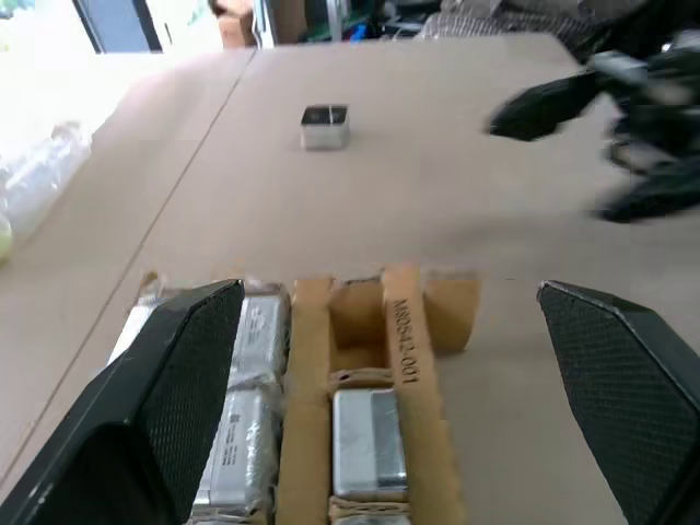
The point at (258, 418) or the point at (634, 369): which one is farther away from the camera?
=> point at (258, 418)
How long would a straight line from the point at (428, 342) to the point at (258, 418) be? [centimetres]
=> 7.4
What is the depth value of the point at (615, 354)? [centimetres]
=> 7.3
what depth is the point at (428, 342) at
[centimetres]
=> 18.0
